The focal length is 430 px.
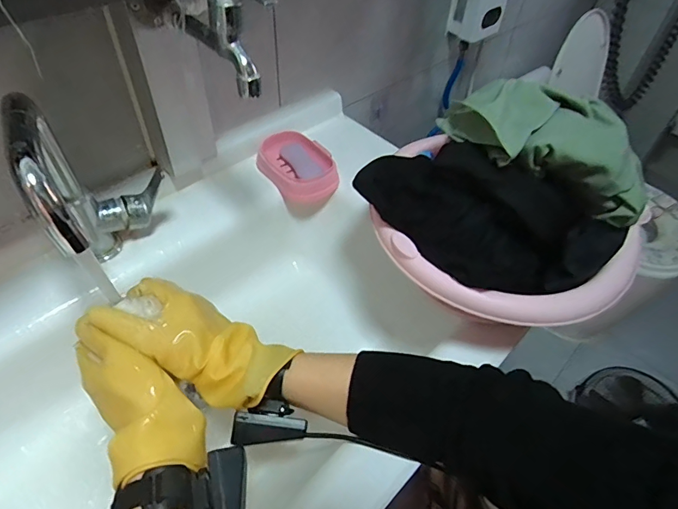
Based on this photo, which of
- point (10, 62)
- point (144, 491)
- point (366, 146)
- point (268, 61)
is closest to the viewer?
point (144, 491)

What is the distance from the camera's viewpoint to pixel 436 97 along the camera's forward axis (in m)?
1.04

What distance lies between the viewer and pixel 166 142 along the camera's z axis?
55.6 cm

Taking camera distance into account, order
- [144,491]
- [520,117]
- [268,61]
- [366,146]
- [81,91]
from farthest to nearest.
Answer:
[366,146] → [268,61] → [81,91] → [520,117] → [144,491]

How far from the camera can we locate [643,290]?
1.09 metres

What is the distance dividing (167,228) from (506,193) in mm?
428

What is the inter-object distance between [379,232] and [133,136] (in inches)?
13.92

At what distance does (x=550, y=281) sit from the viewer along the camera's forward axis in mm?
414

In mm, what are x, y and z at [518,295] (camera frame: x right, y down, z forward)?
(174, 40, 409)

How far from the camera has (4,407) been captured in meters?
0.52

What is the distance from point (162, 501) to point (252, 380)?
0.353ft

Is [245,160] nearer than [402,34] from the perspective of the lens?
Yes

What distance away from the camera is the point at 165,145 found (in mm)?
560

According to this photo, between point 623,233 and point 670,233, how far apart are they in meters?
0.96

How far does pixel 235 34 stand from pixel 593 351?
145.0 cm

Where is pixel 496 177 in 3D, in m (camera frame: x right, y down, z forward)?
(0.153, -0.074, 0.411)

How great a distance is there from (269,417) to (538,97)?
404mm

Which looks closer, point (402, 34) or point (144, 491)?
point (144, 491)

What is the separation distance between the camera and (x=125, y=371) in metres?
0.39

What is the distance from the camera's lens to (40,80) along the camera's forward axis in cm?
47.9

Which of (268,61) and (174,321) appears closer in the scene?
(174,321)

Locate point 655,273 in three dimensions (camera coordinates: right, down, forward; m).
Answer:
(0.805, 0.049, 1.059)

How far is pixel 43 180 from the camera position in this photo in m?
0.33
